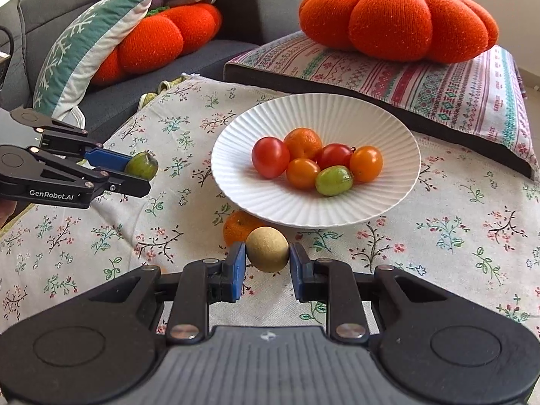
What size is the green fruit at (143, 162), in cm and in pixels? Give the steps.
True span ≈ 2.3 cm
Endpoints: (138, 177), (148, 152)
Span in the image = √((148 − 138)² + (177 − 152)²) = 27 px
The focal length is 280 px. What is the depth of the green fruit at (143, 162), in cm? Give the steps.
Depth = focal length × true span ÷ span in the image = 280 × 2.3 ÷ 27 = 23.9 cm
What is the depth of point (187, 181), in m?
0.33
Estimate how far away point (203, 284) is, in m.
0.08
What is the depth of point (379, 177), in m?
0.26
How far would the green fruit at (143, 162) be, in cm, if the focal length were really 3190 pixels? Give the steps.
Depth = focal length × true span ÷ span in the image = 3190 × 2.3 ÷ 27 = 271.7 cm
